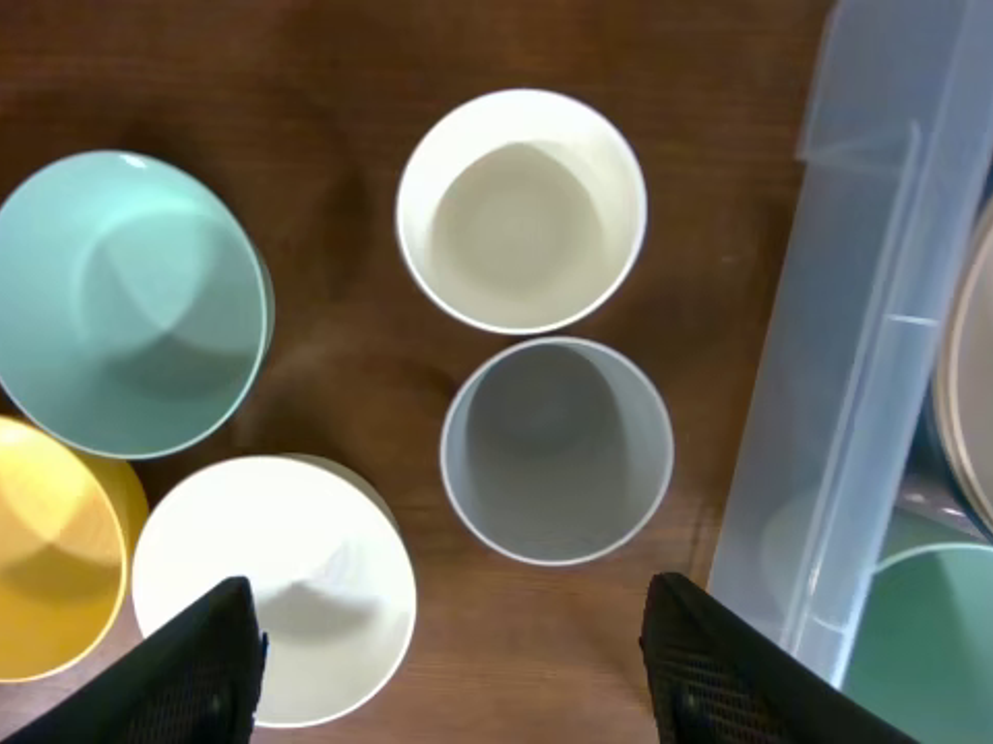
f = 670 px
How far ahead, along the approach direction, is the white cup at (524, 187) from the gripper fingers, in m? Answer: Approximately 0.214 m.
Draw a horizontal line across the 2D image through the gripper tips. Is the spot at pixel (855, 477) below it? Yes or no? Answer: No.
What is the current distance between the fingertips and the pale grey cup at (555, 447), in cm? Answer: Approximately 21.5 cm.
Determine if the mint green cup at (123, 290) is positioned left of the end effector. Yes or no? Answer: Yes.
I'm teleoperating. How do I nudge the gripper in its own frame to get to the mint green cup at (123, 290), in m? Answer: 0.154 m to the left, 0.028 m down and 0.220 m forward.
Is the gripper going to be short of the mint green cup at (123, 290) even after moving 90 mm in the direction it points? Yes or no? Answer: Yes.
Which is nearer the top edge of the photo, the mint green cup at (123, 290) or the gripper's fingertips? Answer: The mint green cup at (123, 290).
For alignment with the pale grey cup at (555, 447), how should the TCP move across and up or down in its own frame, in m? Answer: 0.043 m to the right and 0.092 m down.
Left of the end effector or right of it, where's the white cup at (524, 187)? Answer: Right.
